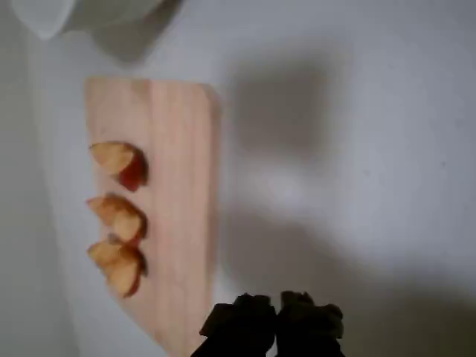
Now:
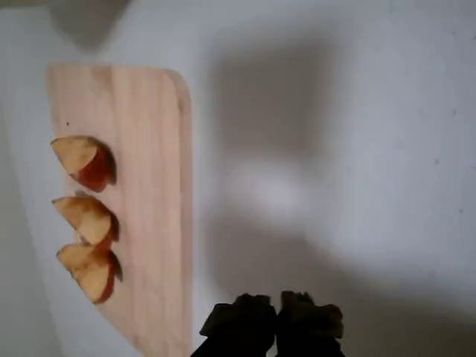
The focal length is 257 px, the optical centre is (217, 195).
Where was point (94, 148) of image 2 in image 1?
[130, 152]
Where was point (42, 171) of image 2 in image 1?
[73, 174]
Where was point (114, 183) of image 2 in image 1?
[145, 184]
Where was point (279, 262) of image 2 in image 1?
[299, 256]
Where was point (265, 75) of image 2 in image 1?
[290, 89]
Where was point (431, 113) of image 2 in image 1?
[437, 123]
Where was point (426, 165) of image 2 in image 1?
[433, 168]
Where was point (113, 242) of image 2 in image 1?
[141, 240]
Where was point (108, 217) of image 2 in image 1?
[138, 216]
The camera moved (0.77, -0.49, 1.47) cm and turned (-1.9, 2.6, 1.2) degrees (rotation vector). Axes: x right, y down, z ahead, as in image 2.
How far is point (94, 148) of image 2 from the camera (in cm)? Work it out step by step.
Same point in image 1: (130, 152)
Lens distortion: small
With the camera's turn undone = (130, 152) rotated by (1.9, -2.6, -1.2) degrees = (115, 144)
Shift in x = 115 - 94 = 21 px
Pixels from centre = 115 - 217 = -102 px
Depth = (focal length * move right - pixels from centre * move ahead) / shift = (257 * 0.77 - (-102) * 1.47) / 21 = (197.89 - (-149.94)) / 21 = 347.83 / 21 = 16.6 cm
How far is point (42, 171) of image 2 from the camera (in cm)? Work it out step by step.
Same point in image 1: (73, 174)
Lens distortion: small
With the camera's turn undone = (73, 174) rotated by (1.9, -2.6, -1.2) degrees = (56, 168)
Shift in x = 56 - 42 = 14 px
Pixels from centre = 56 - 217 = -161 px
Depth = (focal length * move right - pixels from centre * move ahead) / shift = (257 * 0.77 - (-161) * 1.47) / 14 = (197.89 - (-236.67)) / 14 = 434.56 / 14 = 31.0 cm
